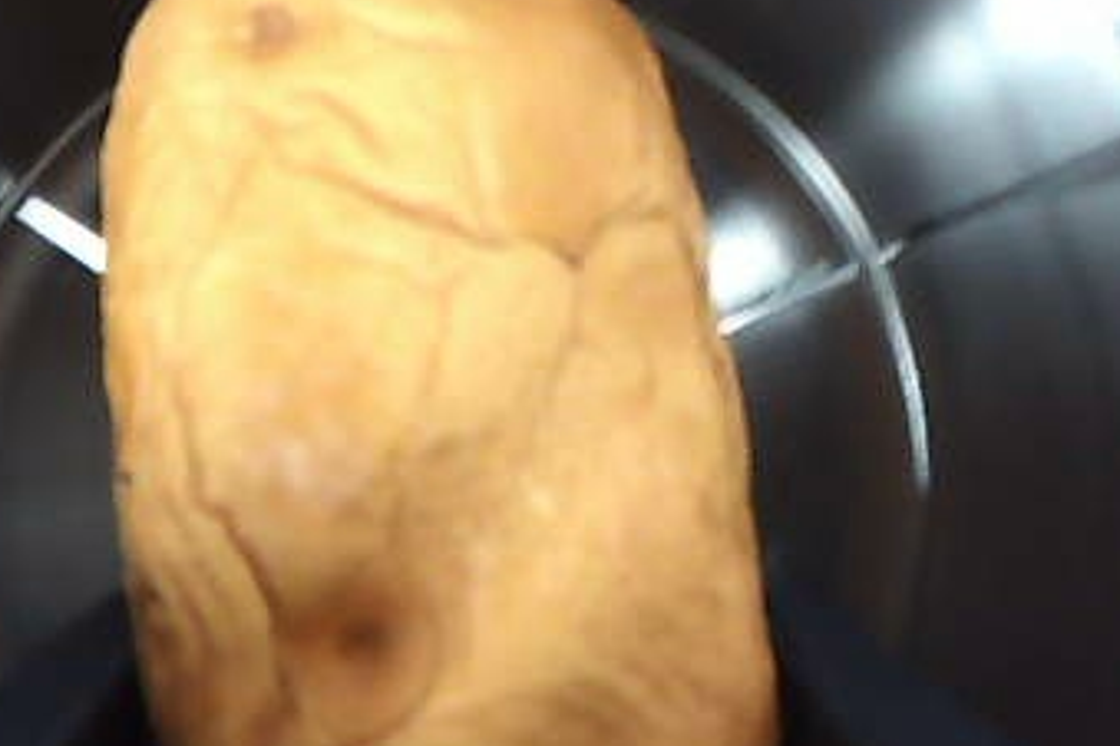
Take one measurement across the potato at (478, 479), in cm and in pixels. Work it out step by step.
Real size ≈ 4.3 cm
Endpoints: (120, 523), (743, 447)
Size in pixels = √((743 - 120)² + (523 - 447)²) = 628 px
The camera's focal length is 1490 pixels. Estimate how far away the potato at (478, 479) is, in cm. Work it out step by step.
Distance from the camera = focal length × real size / size in pixels = 1490 × 4.3 / 628 = 10.2 cm
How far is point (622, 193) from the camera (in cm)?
10.8
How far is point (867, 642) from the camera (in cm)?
10.6
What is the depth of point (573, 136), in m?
0.11
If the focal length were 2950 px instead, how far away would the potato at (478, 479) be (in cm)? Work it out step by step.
Distance from the camera = focal length × real size / size in pixels = 2950 × 4.3 / 628 = 20.2 cm
